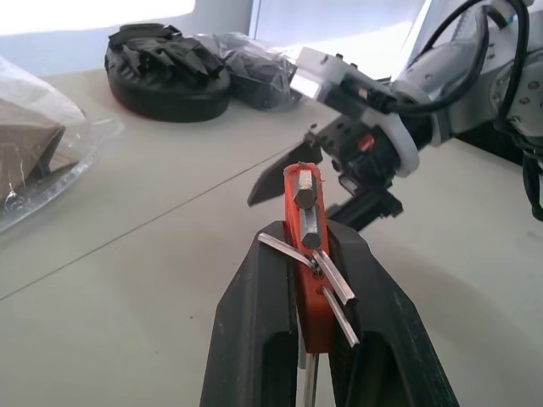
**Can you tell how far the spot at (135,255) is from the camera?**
29.2 centimetres

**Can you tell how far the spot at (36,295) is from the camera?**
24.6 centimetres

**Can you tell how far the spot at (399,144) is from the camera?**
23.1 centimetres

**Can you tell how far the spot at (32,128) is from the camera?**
31.1 centimetres

